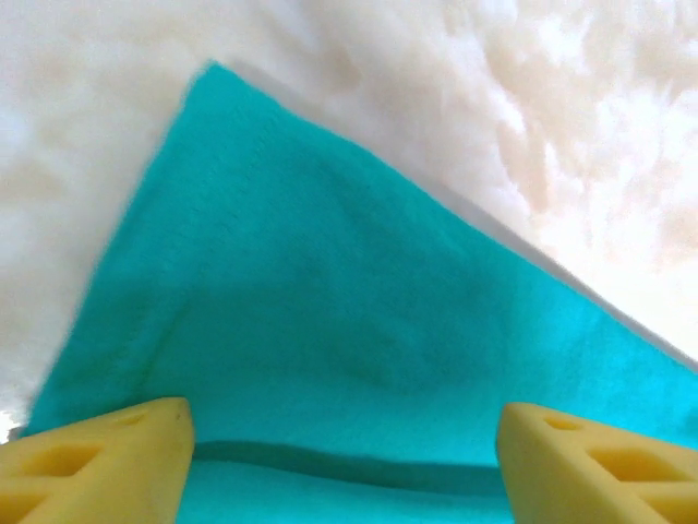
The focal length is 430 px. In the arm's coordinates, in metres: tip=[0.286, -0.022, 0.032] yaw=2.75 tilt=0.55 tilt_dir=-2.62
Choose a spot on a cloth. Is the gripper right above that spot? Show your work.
Cloth: at (347, 337)
Where the gripper would land: (319, 394)
Offset right in the picture ≈ 0.007 m
Offset up in the picture ≈ 0.014 m
Picture right, in the arm's axes = (cos(yaw), sin(yaw)) = (cos(2.75), sin(2.75)) = (-0.924, 0.382)
Picture up, in the arm's axes = (-sin(yaw), cos(yaw)) = (-0.382, -0.924)
Move = offset right · picture right + offset up · picture up = 0.007 · (-0.924, 0.382) + 0.014 · (-0.382, -0.924) = (-0.012, -0.010) m
New position = tip + move = (0.286, -0.022) + (-0.012, -0.010) = (0.274, -0.032) m
Distance to move = √((-0.012)² + (-0.010)²) = 0.016 m
Lined up (within 0.02 m)? 0.016 < 0.02, so yes
